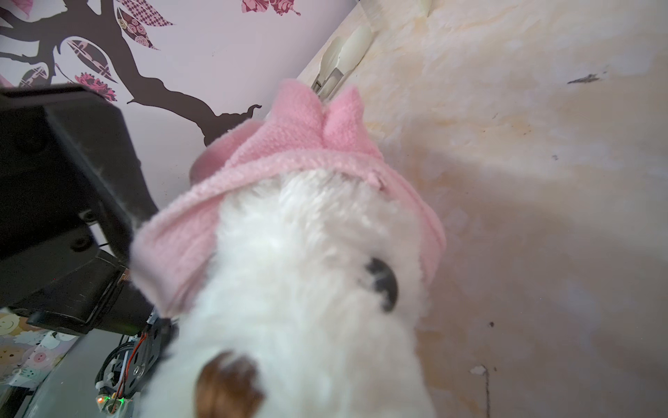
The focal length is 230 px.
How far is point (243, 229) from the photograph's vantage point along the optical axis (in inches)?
2.52

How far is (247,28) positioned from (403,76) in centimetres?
45.7

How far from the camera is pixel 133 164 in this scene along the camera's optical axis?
85 mm

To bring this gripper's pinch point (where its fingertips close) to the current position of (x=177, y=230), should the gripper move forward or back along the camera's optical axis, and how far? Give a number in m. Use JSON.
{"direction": "back", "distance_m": 0.025}

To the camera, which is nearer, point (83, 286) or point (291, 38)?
point (83, 286)

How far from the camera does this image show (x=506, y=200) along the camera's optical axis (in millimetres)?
143

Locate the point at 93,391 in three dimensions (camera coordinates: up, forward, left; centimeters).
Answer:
(-28.7, 37.2, 36.6)

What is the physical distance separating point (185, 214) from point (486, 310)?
0.14 m

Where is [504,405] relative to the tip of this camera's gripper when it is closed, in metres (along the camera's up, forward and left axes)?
(-0.034, 0.008, -0.080)

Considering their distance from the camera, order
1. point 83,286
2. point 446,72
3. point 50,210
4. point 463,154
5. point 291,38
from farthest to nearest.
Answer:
point 291,38 → point 83,286 → point 446,72 → point 463,154 → point 50,210

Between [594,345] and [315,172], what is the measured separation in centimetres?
13.1

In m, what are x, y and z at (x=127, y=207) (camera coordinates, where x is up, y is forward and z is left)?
(-0.003, 0.073, 0.061)

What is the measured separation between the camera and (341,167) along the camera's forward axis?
0.231 ft

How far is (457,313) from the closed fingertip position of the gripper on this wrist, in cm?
8.3

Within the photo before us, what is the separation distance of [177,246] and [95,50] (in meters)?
0.63

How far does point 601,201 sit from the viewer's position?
116 millimetres

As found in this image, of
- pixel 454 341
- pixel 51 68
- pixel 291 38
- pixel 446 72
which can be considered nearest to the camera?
pixel 454 341

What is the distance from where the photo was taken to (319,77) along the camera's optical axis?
410mm

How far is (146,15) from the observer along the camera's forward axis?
18.70 inches

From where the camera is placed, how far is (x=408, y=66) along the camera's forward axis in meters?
0.29

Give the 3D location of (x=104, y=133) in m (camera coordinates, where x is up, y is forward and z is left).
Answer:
(0.022, 0.087, 0.081)

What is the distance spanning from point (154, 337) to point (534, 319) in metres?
0.40

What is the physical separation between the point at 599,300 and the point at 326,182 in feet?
0.43

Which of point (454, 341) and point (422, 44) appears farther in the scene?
point (422, 44)

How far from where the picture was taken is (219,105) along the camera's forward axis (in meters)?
0.59

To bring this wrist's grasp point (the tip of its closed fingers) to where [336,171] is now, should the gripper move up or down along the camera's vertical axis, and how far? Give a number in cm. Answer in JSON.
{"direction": "up", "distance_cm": 5.8}

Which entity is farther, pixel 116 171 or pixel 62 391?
pixel 62 391
